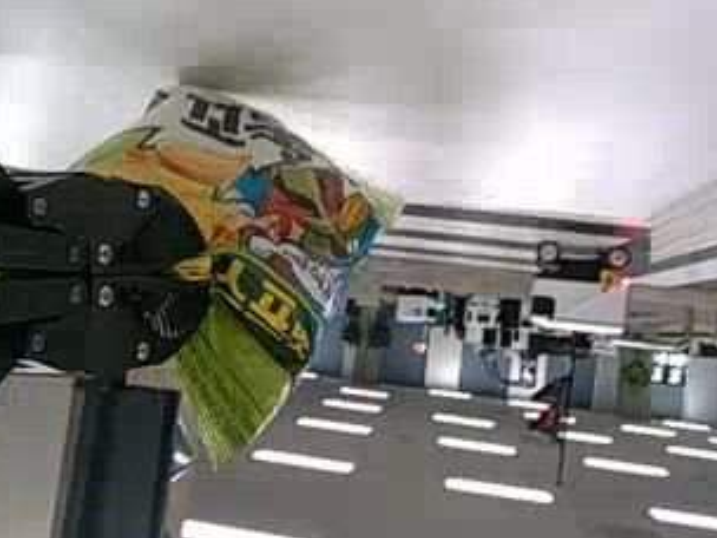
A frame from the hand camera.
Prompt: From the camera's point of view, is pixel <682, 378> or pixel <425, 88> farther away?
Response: Pixel <682, 378>

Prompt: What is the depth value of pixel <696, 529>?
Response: 5.43 m

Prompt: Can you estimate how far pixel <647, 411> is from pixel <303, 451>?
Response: 10.30 m

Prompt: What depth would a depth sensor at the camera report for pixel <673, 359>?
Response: 13.00 m

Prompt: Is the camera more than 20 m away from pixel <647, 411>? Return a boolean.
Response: False

